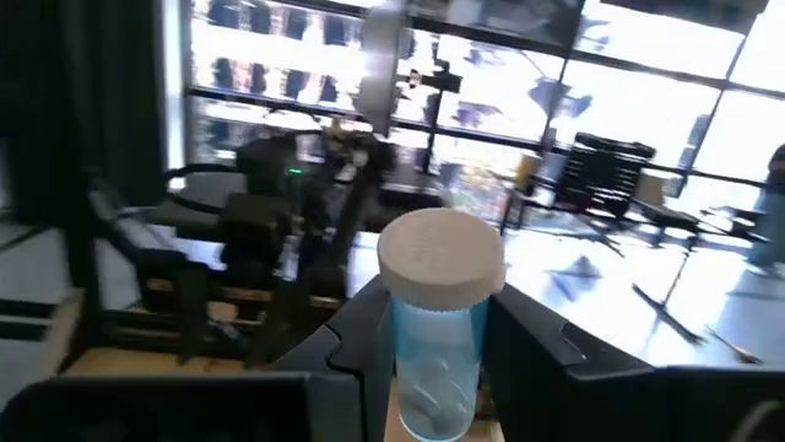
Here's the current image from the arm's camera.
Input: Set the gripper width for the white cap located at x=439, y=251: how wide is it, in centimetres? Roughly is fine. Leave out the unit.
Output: 3
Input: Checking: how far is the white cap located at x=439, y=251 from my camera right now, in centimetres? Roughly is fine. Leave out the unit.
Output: 9
